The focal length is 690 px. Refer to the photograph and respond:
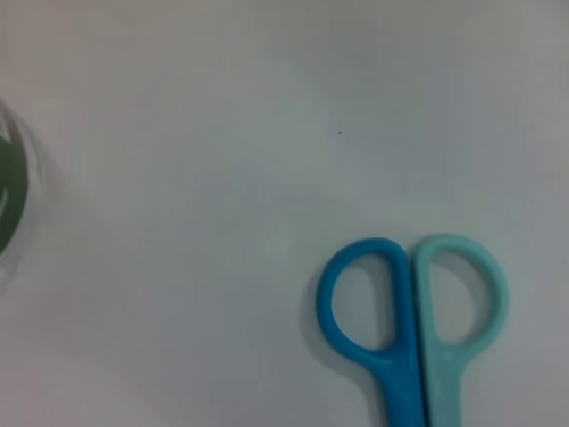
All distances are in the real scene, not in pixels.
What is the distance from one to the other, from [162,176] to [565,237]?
11.8cm

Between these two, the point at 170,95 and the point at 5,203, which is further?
the point at 170,95

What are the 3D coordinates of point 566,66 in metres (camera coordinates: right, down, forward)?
(0.084, -0.044, 0.212)

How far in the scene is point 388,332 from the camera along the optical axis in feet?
0.641

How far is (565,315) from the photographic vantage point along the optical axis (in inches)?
7.91

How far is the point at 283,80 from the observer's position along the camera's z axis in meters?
0.204

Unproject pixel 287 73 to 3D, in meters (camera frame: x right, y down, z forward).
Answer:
(0.001, -0.041, 0.205)

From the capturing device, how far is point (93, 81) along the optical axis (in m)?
0.199

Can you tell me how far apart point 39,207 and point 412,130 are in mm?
109

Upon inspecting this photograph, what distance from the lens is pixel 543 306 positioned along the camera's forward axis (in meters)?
0.201

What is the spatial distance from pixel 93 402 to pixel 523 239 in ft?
0.426

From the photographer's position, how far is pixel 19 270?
18.9 centimetres

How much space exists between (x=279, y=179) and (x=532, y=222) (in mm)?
75

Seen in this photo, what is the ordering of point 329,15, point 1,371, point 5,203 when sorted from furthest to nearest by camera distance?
point 329,15
point 1,371
point 5,203

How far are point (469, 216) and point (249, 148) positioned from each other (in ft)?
0.220

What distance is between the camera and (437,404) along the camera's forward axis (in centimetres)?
18.8

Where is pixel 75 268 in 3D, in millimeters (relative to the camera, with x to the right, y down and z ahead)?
(-58, 15, 191)

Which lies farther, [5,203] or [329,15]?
[329,15]

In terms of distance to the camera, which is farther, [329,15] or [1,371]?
[329,15]

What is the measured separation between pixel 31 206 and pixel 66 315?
0.036 metres

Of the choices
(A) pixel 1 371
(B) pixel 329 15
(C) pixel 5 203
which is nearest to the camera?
(C) pixel 5 203

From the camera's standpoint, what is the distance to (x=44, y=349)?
18.7cm

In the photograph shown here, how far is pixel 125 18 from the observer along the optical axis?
0.203 meters
